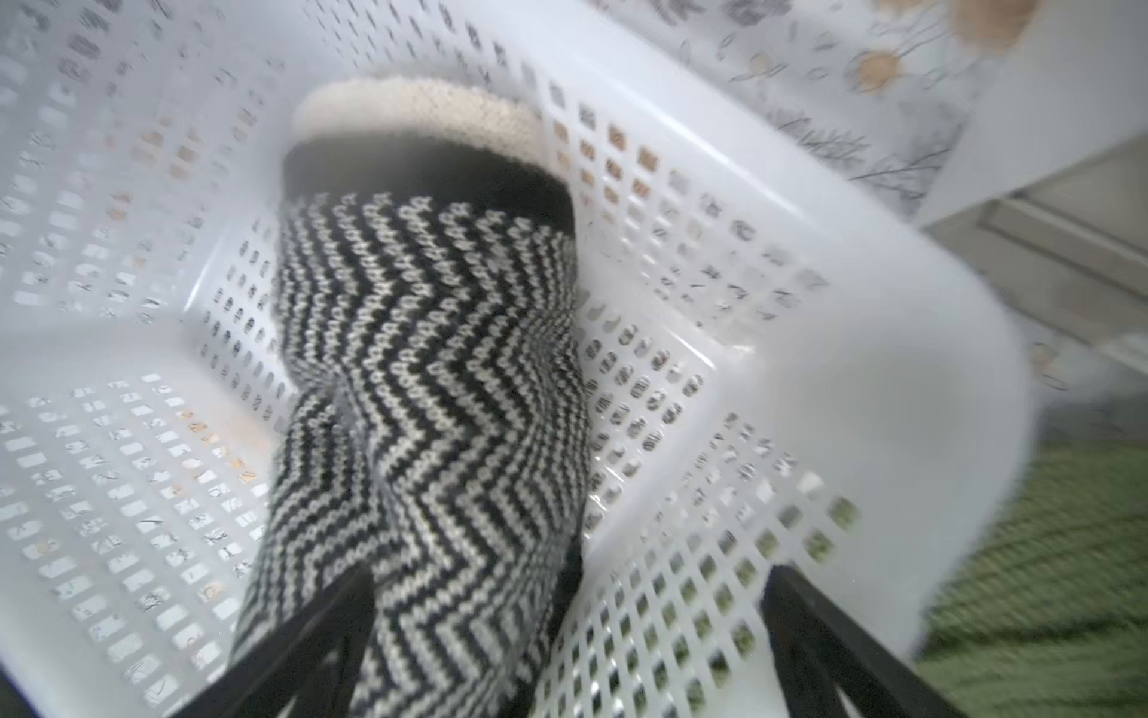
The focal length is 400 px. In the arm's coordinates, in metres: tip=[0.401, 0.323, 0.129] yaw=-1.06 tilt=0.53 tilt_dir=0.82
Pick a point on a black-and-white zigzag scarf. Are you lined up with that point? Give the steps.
Black-and-white zigzag scarf: at (388, 427)
Where the gripper would land: (609, 474)
Offset right in the picture ~ -0.060 m
Offset up in the picture ~ 0.031 m
Picture right, in the arm's axes = (cos(yaw), sin(yaw)) = (cos(-1.06), sin(-1.06)) = (0.489, -0.872)
Picture up, in the arm's axes = (-sin(yaw), cos(yaw)) = (0.872, 0.489)
Move = offset right * picture right + offset up * picture up = -0.060 * (0.489, -0.872) + 0.031 * (0.872, 0.489) = (-0.002, 0.067) m
Goal = tip + move = (0.401, 0.323) + (-0.002, 0.067) = (0.399, 0.390) m
Length of the move = sqrt((-0.002)**2 + 0.067**2) = 0.067 m
Lined up (within 0.02 m)? 0.067 >= 0.02, so no
